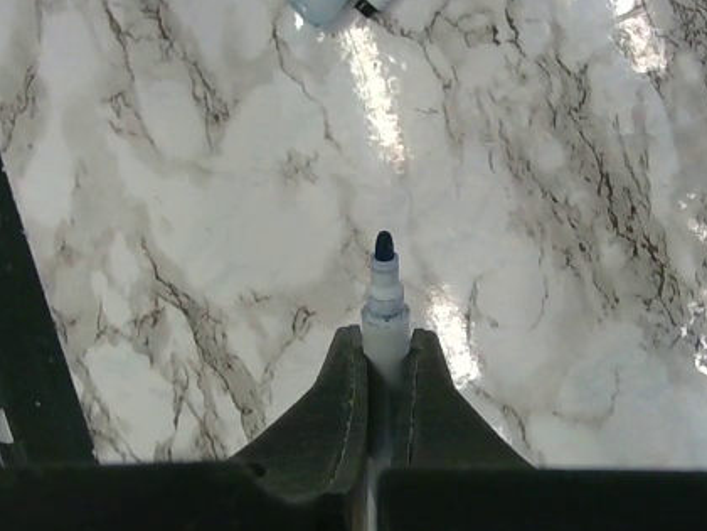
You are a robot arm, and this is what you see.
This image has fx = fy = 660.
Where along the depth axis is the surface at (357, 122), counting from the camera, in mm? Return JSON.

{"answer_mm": 251}

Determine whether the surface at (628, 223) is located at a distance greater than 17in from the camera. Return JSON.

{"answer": false}

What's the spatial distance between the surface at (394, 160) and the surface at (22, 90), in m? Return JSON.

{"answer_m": 0.176}

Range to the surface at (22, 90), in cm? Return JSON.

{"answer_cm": 30.6}

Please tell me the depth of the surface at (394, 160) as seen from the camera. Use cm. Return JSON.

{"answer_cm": 24.8}

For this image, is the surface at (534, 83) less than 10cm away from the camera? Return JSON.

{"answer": false}

